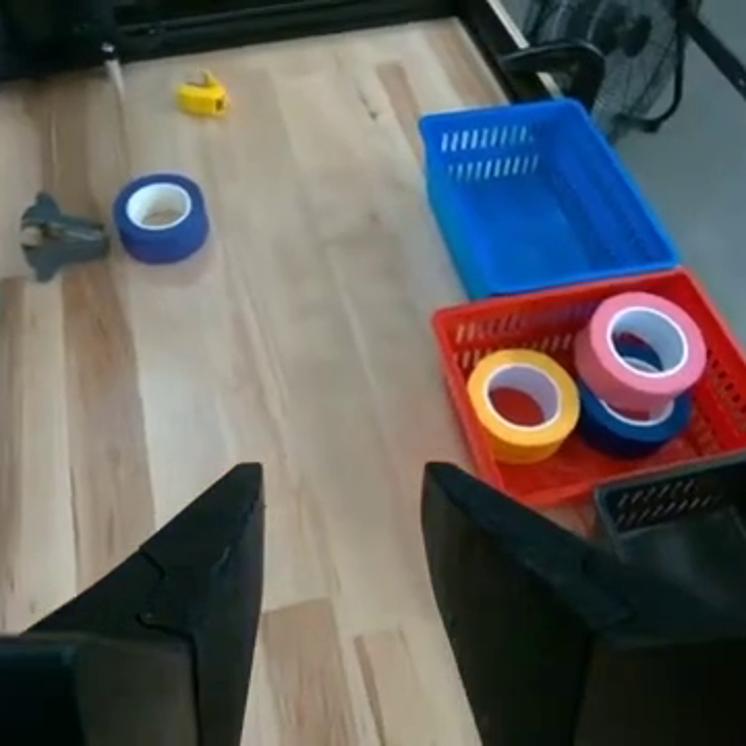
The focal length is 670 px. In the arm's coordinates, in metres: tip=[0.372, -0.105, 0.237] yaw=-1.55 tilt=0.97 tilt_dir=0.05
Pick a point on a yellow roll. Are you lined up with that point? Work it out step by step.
Yellow roll: at (527, 371)
Where the gripper would land if it went straight down: (330, 713)
Offset right in the image ≈ 0.118 m
Offset up in the image ≈ 0.171 m
Image right, in the arm's axes = (cos(yaw), sin(yaw)) = (cos(-1.55), sin(-1.55)) = (0.021, -1.000)
Image up, in the arm's axes = (-sin(yaw), cos(yaw)) = (1.000, 0.021)
Move = offset right × image right + offset up × image up = 0.118 × (0.021, -1.000) + 0.171 × (1.000, 0.021) = (0.173, -0.114) m
New position = tip + move = (0.372, -0.105) + (0.173, -0.114) = (0.545, -0.219) m
Length of the move = √(0.173² + (-0.114)²) = 0.207 m
Lined up (within 0.02 m)? 0.207 ≥ 0.02, so no
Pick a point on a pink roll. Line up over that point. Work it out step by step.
Pink roll: at (637, 313)
Where the gripper would land if it went straight down: (330, 713)
Offset right in the image ≈ 0.174 m
Offset up in the image ≈ 0.188 m
Image right, in the arm's axes = (cos(yaw), sin(yaw)) = (cos(-1.55), sin(-1.55)) = (0.021, -1.000)
Image up, in the arm's axes = (-sin(yaw), cos(yaw)) = (1.000, 0.021)
Move = offset right × image right + offset up × image up = 0.174 × (0.021, -1.000) + 0.188 × (1.000, 0.021) = (0.192, -0.170) m
New position = tip + move = (0.372, -0.105) + (0.192, -0.170) = (0.564, -0.275) m
Length of the move = √(0.192² + (-0.170)²) = 0.256 m
Already lined up (within 0.02 m)? 0.256 ≥ 0.02, so no
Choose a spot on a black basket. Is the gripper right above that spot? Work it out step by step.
Black basket: at (738, 525)
Where the gripper would land if it went straight down: (330, 713)
Offset right in the image ≈ 0.217 m
Offset up in the image ≈ 0.087 m
Image right, in the arm's axes = (cos(yaw), sin(yaw)) = (cos(-1.55), sin(-1.55)) = (0.021, -1.000)
Image up, in the arm's axes = (-sin(yaw), cos(yaw)) = (1.000, 0.021)
Move = offset right × image right + offset up × image up = 0.217 × (0.021, -1.000) + 0.087 × (1.000, 0.021) = (0.092, -0.215) m
New position = tip + move = (0.372, -0.105) + (0.092, -0.215) = (0.464, -0.320) m
Length of the move = √(0.092² + (-0.215)²) = 0.234 m
Lined up (within 0.02 m)? 0.234 ≥ 0.02, so no
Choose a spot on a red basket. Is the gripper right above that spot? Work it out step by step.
Red basket: at (535, 322)
Where the gripper would land if it went straight down: (330, 713)
Offset right in the image ≈ 0.123 m
Offset up in the image ≈ 0.194 m
Image right, in the arm's axes = (cos(yaw), sin(yaw)) = (cos(-1.55), sin(-1.55)) = (0.021, -1.000)
Image up, in the arm's axes = (-sin(yaw), cos(yaw)) = (1.000, 0.021)
Move = offset right × image right + offset up × image up = 0.123 × (0.021, -1.000) + 0.194 × (1.000, 0.021) = (0.197, -0.119) m
New position = tip + move = (0.372, -0.105) + (0.197, -0.119) = (0.569, -0.224) m
Length of the move = √(0.197² + (-0.119)²) = 0.230 m
Lined up (within 0.02 m)? 0.230 ≥ 0.02, so no
